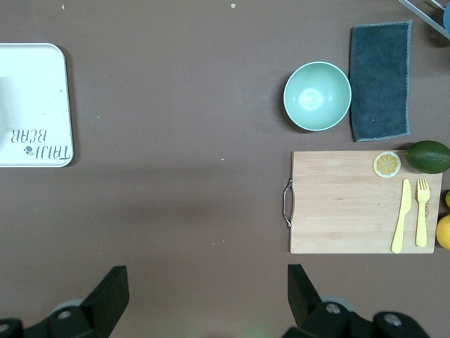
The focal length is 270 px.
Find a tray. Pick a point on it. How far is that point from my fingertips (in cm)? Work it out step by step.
Where the fingertips would meet: pixel (208, 269), depth ≈ 16.4 cm
Tray: pixel (35, 105), depth ≈ 59.9 cm
Ahead = object depth − fingertip depth = 59.9 − 16.4 = 43.5 cm
Right of the fingertips ≈ -41.4 cm
Down from the fingertips ≈ -20.2 cm
Total distance = √(ahead² + right² + down²) = √(43.5² + (-41.4)² + (-20.2)²) = 63.4 cm
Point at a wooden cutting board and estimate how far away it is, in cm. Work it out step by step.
Pixel: (338, 203)
Edges: (366, 151), (366, 253)
Span in pixels = 253 − 151 = 102 px
Real span ≈ 23.6 cm
Distance from the camera = focal length × real span / span in pixels = 270 × 23.6 / 102 = 62.5 cm
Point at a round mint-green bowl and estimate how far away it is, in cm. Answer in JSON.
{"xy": [317, 96], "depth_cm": 57.1}
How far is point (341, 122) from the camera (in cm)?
59.1
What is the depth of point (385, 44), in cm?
55.9
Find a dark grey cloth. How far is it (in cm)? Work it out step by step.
Pixel: (380, 79)
Edges: (378, 140), (380, 23)
Span in pixels = √((380 − 378)² + (140 − 23)²) = 117 px
Real span ≈ 23.9 cm
Distance from the camera = focal length × real span / span in pixels = 270 × 23.9 / 117 = 55.2 cm
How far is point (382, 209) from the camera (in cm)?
60.8
